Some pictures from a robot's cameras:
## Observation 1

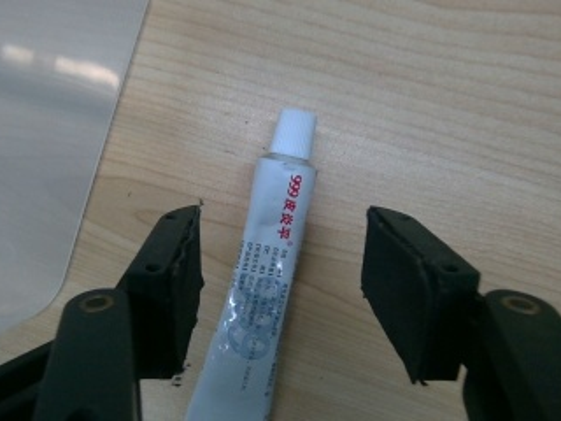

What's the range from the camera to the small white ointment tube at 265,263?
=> About 5.2 in.
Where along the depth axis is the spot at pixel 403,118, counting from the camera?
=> About 5.8 in.
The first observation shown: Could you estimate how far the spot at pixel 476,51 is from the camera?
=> About 5.8 in.
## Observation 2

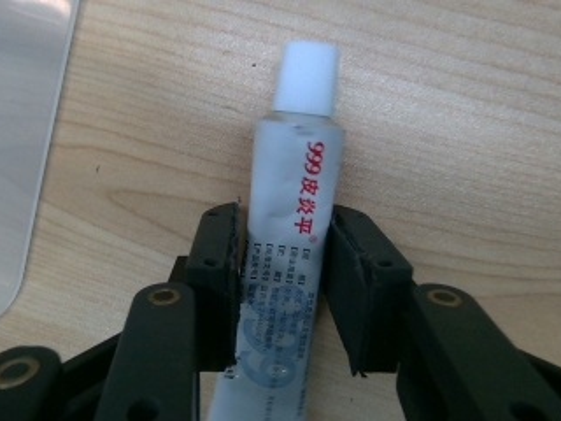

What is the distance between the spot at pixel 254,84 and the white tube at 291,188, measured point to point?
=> About 1.6 in.
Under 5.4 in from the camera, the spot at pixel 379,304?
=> Yes.
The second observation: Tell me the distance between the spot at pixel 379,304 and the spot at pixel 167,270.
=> About 2.6 in.
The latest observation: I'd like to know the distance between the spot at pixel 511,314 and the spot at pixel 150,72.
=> About 4.8 in.
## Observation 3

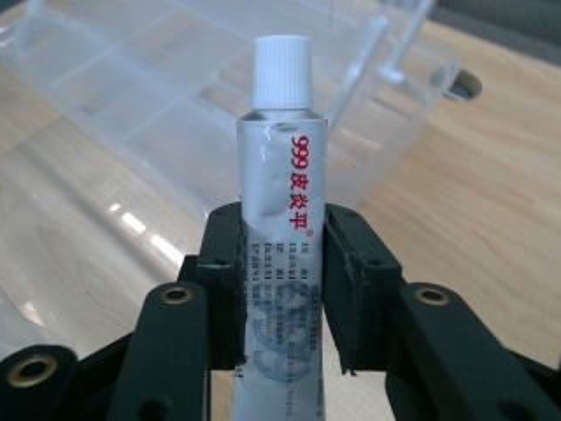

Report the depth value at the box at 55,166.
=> About 14.0 in.
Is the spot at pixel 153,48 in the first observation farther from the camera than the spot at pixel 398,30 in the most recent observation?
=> No.
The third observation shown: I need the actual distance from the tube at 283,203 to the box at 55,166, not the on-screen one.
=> About 13.8 in.
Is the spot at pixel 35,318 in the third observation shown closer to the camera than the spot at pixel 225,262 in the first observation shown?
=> No.
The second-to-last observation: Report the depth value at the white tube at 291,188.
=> About 3.1 in.
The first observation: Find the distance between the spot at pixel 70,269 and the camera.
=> About 5.8 in.
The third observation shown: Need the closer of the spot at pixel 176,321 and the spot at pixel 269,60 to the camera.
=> The spot at pixel 176,321.
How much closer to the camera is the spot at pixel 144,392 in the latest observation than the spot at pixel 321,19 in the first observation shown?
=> 3.9 in.
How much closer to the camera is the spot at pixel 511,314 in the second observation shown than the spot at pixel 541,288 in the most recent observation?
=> 7.1 in.
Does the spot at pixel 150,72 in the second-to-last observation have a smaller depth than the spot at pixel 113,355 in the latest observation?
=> No.
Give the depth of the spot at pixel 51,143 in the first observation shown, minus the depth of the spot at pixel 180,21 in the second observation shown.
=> 1.7 in.
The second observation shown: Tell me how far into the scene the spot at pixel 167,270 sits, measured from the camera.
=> About 4.4 in.
